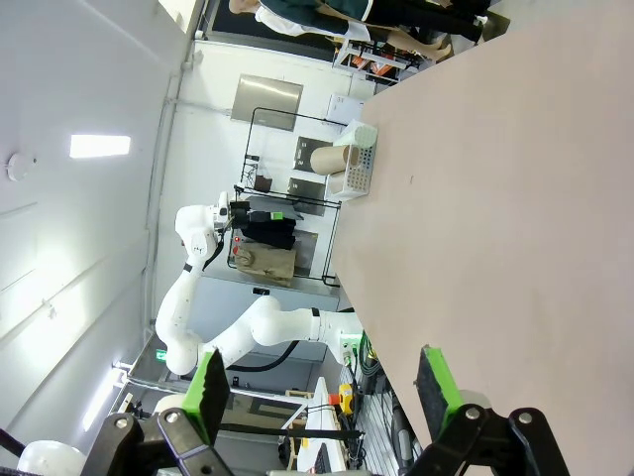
camera-to-bench @ <515, 219> distance: 36.3 cm
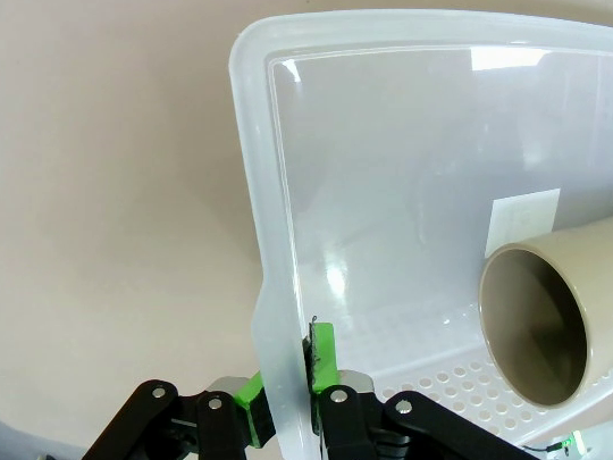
camera-to-sticker @ <523, 223> distance: 22.1 cm
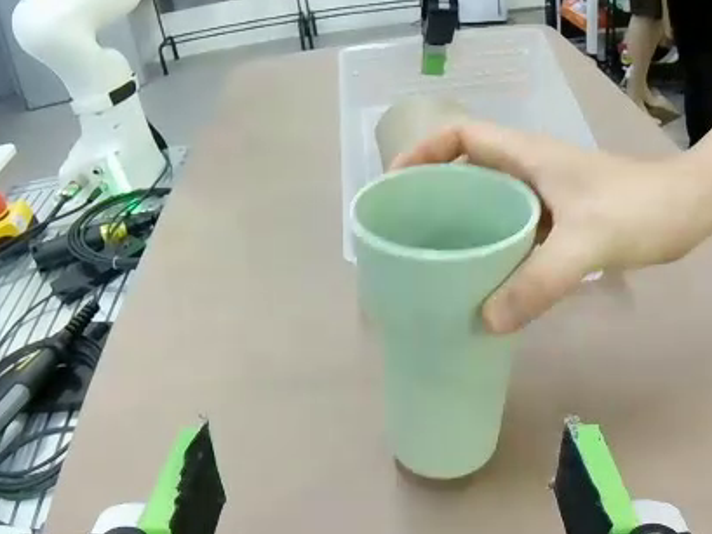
camera-to-spot at pixel <328, 291> distance: 53.3 cm
